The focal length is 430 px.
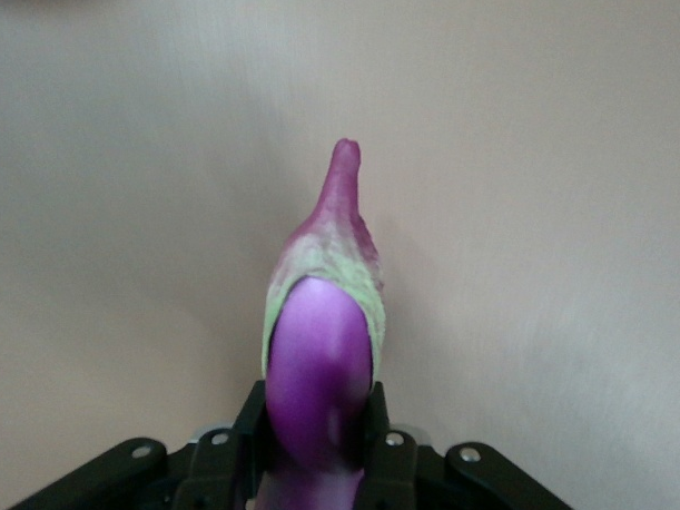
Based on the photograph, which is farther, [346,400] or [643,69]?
[643,69]

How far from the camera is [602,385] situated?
192mm

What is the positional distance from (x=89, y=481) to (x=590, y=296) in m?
0.196

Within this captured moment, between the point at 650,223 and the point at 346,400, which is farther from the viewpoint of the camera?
the point at 650,223

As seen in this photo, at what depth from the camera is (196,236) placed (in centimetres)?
20.4

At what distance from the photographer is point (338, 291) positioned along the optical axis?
0.120 m

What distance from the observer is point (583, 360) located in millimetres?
192

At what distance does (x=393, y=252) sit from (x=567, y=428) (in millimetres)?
114

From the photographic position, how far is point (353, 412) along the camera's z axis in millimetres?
124

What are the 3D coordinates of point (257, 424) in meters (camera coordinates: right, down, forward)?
(-0.025, 0.052, 0.131)

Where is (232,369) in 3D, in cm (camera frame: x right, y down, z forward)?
(-5.2, 5.5, 20.7)

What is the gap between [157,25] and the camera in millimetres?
199

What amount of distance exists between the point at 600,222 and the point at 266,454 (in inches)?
6.60

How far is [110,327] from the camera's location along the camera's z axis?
0.692ft

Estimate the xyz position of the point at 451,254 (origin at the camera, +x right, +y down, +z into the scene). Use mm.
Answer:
(50, 0, 194)

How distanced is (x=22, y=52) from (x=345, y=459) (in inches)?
9.12

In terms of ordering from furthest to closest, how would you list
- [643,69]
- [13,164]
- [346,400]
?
[13,164]
[643,69]
[346,400]

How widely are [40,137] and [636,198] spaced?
27.6 centimetres

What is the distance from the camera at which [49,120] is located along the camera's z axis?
0.679ft

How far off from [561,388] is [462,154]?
0.116m

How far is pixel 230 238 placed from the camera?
20.3 centimetres

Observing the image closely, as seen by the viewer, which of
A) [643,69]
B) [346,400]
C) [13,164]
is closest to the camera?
[346,400]

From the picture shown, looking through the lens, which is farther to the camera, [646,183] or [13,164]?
[13,164]
